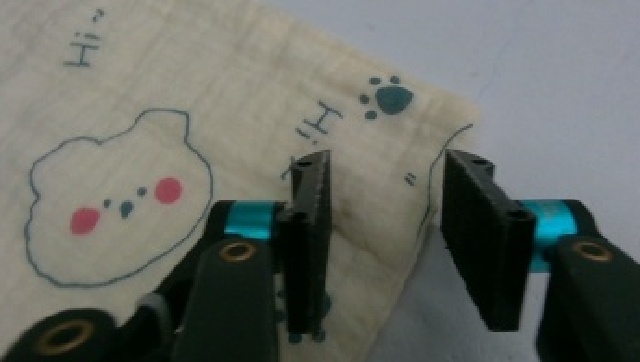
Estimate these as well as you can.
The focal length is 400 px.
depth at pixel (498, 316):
7.0 centimeters
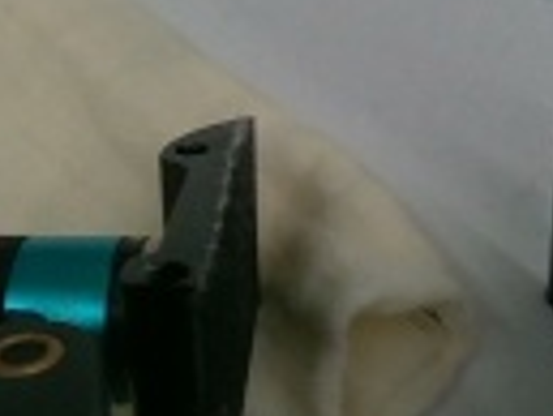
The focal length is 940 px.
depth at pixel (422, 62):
12.2 centimeters
